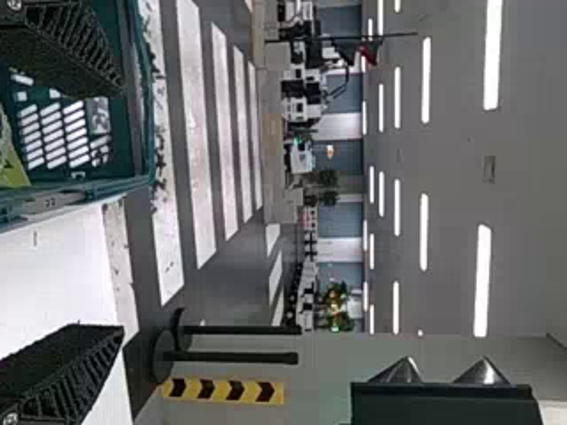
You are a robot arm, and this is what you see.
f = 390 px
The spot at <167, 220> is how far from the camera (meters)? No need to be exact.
2.61 m
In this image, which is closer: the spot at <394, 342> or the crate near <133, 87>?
The crate near <133, 87>
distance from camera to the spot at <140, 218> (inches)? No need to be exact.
88 in
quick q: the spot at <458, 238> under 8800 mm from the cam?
Yes
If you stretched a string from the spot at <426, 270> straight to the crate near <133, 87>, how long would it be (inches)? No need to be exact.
254 in
